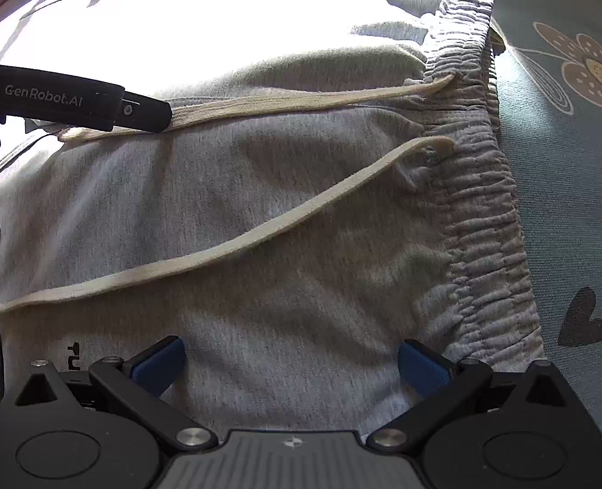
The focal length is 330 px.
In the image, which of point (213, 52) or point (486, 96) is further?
point (213, 52)

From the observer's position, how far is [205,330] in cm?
14.7

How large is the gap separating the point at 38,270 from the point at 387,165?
0.218 meters

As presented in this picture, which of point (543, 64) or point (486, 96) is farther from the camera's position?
point (543, 64)

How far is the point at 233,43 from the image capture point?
0.681 ft

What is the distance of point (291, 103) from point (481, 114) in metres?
0.105

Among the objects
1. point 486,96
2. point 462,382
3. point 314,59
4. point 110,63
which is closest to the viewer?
point 462,382

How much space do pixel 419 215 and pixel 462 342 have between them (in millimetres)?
64

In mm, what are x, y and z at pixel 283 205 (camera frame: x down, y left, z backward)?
(-19, 8, -162)

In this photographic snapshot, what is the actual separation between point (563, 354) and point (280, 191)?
17.9cm

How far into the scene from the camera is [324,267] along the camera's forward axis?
0.154 metres

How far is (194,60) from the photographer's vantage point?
0.672ft

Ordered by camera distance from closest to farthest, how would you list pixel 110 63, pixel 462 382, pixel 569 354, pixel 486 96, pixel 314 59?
pixel 462 382
pixel 569 354
pixel 486 96
pixel 314 59
pixel 110 63

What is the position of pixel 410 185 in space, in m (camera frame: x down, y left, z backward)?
(-0.030, -0.054, -0.158)

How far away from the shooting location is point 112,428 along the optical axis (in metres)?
0.052

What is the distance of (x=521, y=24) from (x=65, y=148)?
1.322ft

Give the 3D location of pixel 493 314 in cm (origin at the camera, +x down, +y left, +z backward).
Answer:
(3.1, -8.8, -13.1)

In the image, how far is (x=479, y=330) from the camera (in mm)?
133

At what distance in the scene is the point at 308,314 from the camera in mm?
148

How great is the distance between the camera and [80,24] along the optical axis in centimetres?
26.2

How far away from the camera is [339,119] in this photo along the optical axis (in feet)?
0.541

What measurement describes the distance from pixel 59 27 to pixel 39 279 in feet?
1.167

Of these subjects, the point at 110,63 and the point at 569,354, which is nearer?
the point at 569,354
